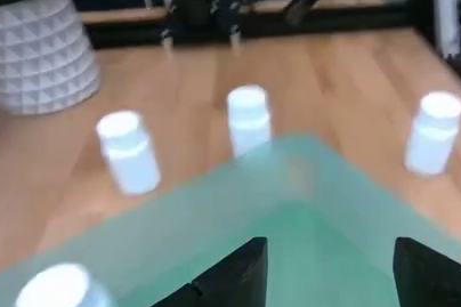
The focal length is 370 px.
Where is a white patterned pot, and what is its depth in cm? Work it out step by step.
Pixel: (26, 49)
Endpoints: (12, 3), (43, 113)
Span in the image = √((43 − 12)² + (113 − 3)²) = 114 px
Actual span ≈ 12.0 cm
Depth = focal length × actual span ÷ span in the image = 370 × 12.0 ÷ 114 = 38.9 cm
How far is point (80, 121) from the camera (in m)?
0.436
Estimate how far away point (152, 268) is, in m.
0.276
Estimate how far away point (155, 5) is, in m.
0.858
